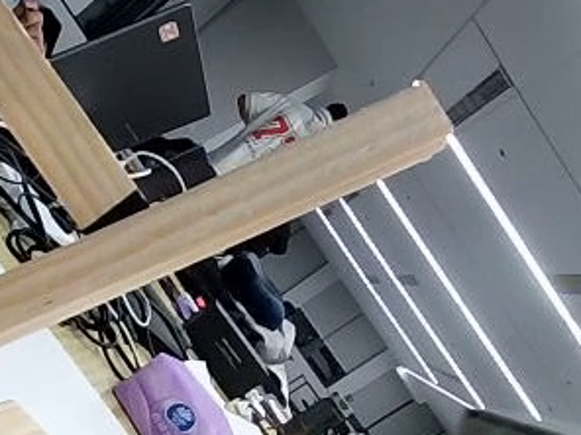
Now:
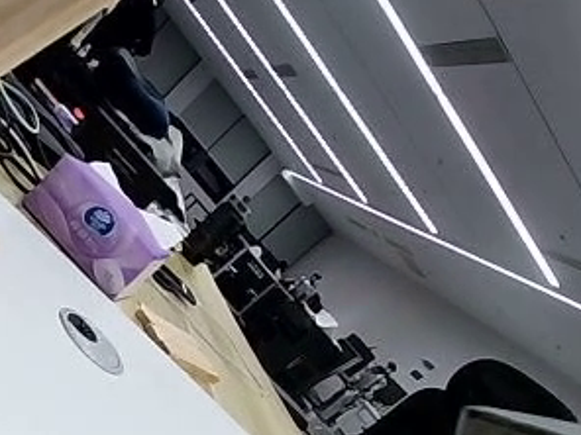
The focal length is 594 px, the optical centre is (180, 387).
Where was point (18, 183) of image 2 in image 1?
[116, 370]
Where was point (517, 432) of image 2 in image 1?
on the gripper
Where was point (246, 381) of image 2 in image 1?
out of view
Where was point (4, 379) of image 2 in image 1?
out of view
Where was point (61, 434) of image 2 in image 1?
out of view
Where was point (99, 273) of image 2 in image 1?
out of view
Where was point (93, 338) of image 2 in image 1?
out of view
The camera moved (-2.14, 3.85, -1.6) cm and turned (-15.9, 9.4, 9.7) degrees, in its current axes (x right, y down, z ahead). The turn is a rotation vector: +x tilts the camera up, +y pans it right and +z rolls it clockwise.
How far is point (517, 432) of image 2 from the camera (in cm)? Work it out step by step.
In image 1: it moves with the camera, so can't triangulate
Estimated depth: about 8.0 cm
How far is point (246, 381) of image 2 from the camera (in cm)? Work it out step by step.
In image 1: out of view, so can't triangulate
Estimated depth: about 83.9 cm
